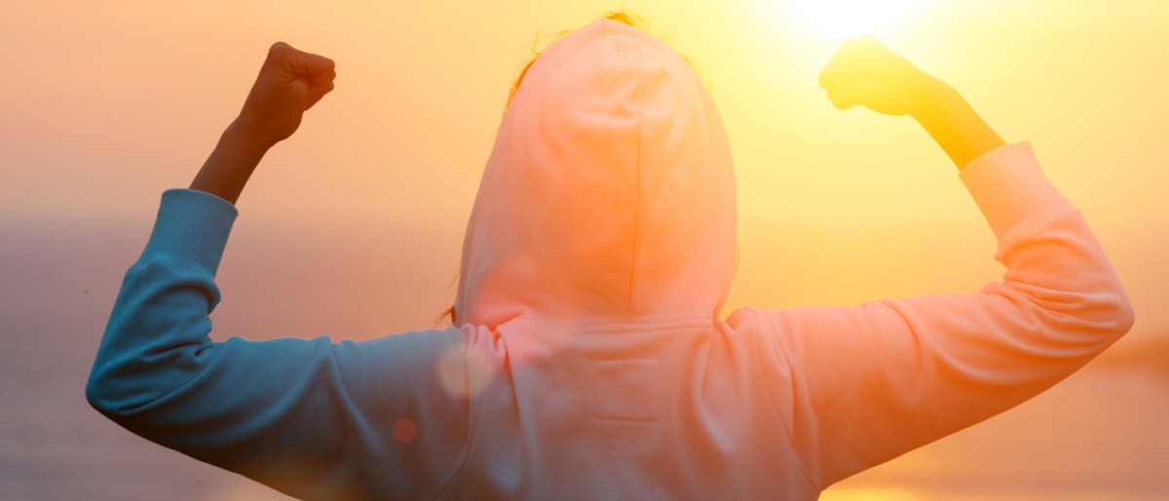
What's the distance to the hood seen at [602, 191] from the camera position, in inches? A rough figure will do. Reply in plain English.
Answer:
Looking through the camera, the hood seen at [602, 191] is about 54 inches away.
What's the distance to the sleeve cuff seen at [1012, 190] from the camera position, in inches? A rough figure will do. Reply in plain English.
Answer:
Looking through the camera, the sleeve cuff seen at [1012, 190] is about 56 inches away.
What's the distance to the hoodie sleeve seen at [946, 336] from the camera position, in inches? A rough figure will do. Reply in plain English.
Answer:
Looking through the camera, the hoodie sleeve seen at [946, 336] is about 54 inches away.
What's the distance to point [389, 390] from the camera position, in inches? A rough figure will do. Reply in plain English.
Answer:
Looking through the camera, point [389, 390] is about 51 inches away.
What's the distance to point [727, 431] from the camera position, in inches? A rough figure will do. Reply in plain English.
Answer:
Looking through the camera, point [727, 431] is about 53 inches away.
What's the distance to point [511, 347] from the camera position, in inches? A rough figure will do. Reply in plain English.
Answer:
Looking through the camera, point [511, 347] is about 53 inches away.
